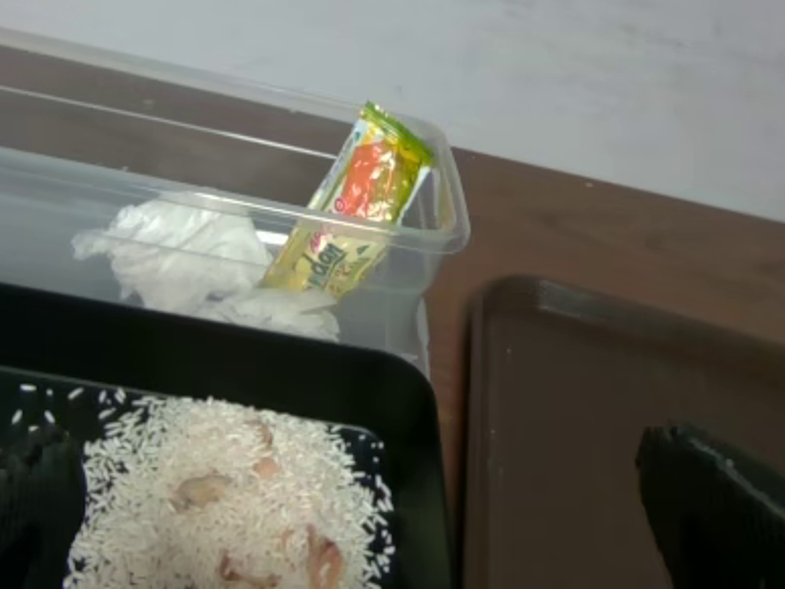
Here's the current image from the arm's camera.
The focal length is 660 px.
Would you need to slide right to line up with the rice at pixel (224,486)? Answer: no
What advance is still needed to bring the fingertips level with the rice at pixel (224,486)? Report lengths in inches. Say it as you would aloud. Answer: five inches
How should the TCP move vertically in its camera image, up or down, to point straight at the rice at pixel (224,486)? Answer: down
